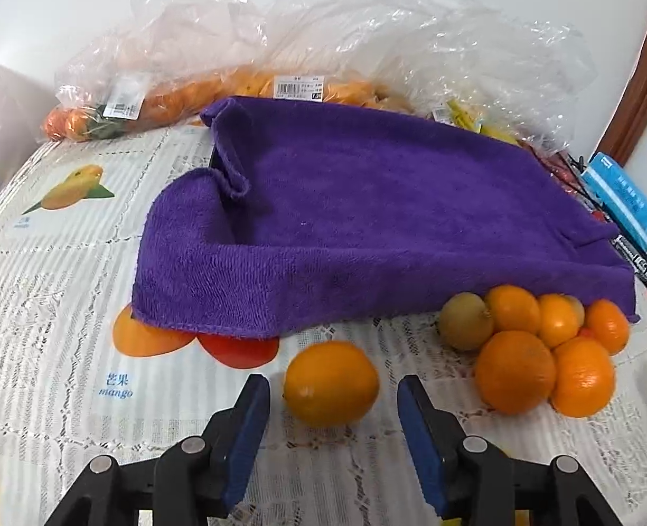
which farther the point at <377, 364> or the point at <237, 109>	point at <237, 109>
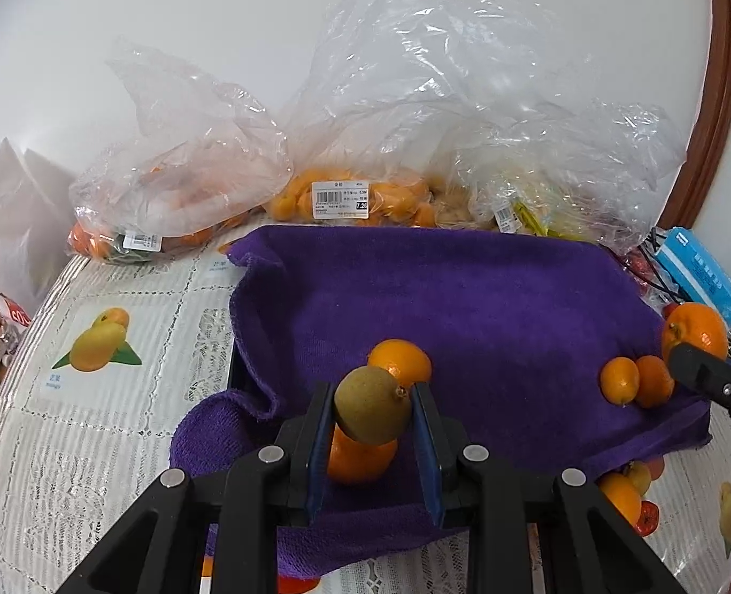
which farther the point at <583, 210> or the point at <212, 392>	point at <583, 210>
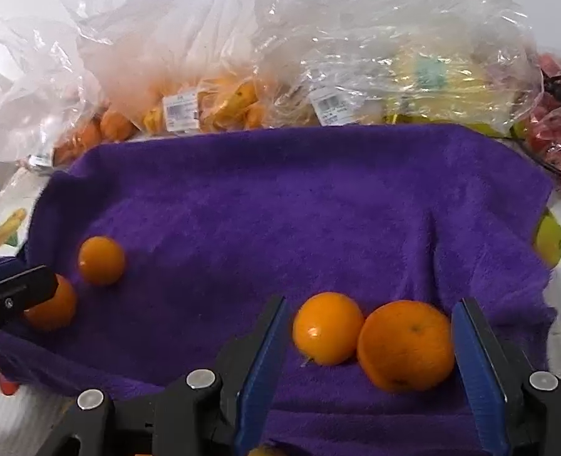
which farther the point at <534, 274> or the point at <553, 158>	point at <553, 158>
